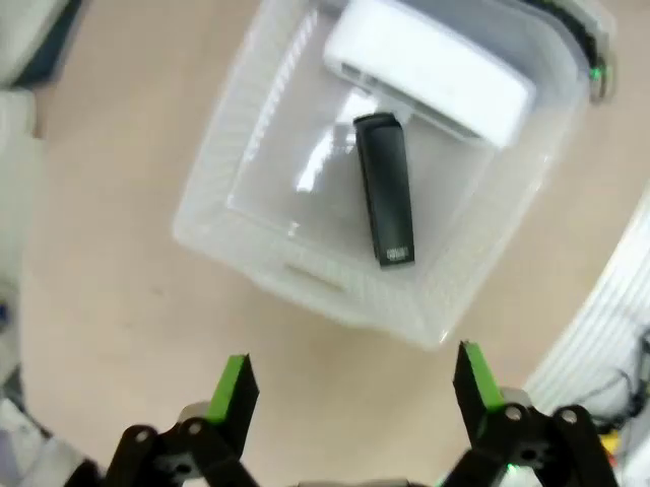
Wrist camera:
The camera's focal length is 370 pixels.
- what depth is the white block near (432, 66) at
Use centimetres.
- 20.4 cm
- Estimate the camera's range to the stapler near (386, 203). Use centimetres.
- 27.4 cm
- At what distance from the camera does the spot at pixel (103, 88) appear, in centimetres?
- 28.1 cm
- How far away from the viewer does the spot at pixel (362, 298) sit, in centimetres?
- 27.7 cm
